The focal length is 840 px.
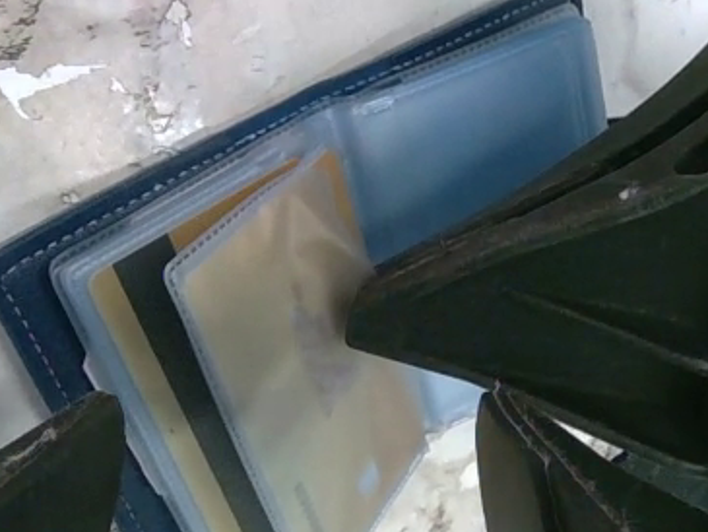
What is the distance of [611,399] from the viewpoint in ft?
0.563

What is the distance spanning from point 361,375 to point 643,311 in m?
0.065

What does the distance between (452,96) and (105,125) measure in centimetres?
8.1

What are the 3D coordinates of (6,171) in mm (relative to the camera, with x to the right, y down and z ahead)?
(-64, -17, 155)

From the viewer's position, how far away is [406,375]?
21.3cm

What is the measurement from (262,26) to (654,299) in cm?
9.7

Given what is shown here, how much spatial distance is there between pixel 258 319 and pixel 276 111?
0.047m

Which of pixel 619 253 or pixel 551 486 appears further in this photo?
pixel 619 253

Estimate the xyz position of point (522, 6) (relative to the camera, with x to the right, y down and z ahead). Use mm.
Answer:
(43, -66, 220)

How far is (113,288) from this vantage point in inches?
6.28

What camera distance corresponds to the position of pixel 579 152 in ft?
0.561

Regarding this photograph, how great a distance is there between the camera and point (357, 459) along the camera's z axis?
195mm

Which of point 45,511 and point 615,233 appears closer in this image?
point 45,511

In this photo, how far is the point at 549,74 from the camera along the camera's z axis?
20.9 centimetres

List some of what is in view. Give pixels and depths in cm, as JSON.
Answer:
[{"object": "navy card holder", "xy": [22, 305], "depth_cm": 15.6}, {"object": "gold credit card", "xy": [289, 364], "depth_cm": 17.5}]

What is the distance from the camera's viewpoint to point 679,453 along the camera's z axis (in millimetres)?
162

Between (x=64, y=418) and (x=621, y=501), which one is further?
(x=64, y=418)

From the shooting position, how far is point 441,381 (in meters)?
0.228
